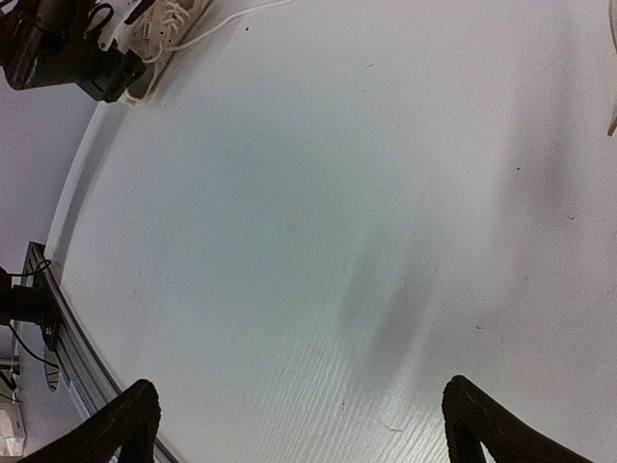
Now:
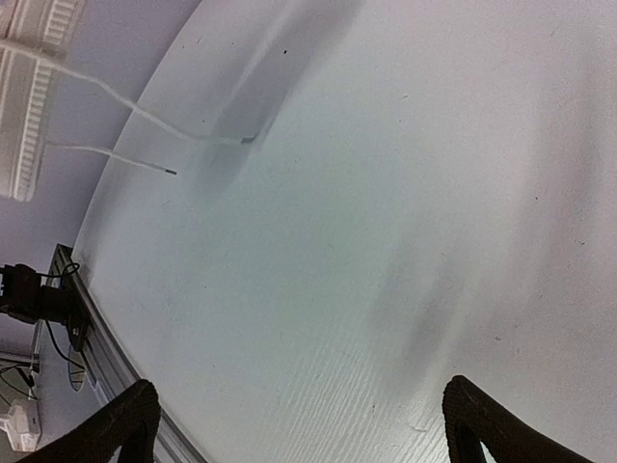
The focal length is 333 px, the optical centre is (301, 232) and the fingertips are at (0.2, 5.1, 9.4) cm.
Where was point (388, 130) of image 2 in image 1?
[351, 101]
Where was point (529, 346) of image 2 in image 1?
[514, 335]
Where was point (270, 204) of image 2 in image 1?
[229, 187]
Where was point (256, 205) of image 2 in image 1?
[216, 189]
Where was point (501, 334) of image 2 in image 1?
[482, 322]
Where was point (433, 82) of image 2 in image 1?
[400, 48]
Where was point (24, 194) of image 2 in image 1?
out of view
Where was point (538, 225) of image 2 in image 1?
[520, 199]
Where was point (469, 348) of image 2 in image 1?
[447, 338]
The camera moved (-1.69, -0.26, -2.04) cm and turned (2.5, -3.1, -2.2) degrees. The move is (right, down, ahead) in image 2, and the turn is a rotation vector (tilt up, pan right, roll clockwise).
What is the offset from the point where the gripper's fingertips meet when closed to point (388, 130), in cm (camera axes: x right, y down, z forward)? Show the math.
In image 1: (351, 101)
Lens distortion: too large to triangulate
Estimated depth ≈ 25.2 cm
Right of the camera ≈ 6.9 cm
Down from the camera ≈ -8.1 cm
From the fingertips = (right, down, depth) − fingertips = (6.9, -8.1, 25.2) − (0.2, 5.1, 9.4) = (6.7, -13.2, 15.8) cm
Between the fingers? no
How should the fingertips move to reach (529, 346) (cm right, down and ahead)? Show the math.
In image 1: (514, 335)
Lens distortion: too large to triangulate
Estimated depth ≈ 15.3 cm
Right of the camera ≈ 13.2 cm
Down from the camera ≈ 6.6 cm
From the fingertips = (right, down, depth) − fingertips = (13.2, 6.6, 15.3) − (0.2, 5.1, 9.4) = (13.0, 1.5, 5.9) cm
Between the fingers? no
